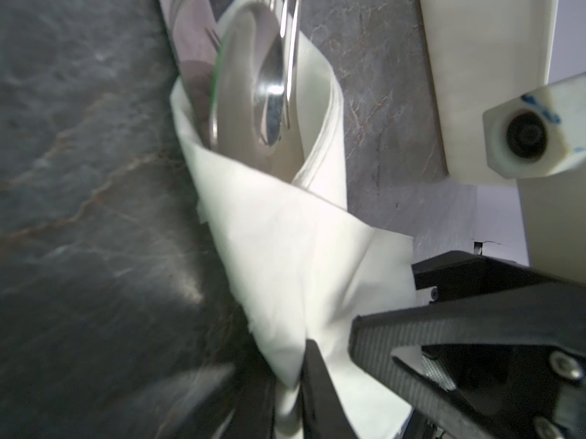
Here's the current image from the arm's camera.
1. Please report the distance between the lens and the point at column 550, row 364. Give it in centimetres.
Approximately 8.5 cm.
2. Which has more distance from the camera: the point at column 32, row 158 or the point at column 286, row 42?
The point at column 286, row 42.
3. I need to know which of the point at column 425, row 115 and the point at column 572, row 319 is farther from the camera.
The point at column 425, row 115.
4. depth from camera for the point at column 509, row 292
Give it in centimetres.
Approximately 9.2 cm.
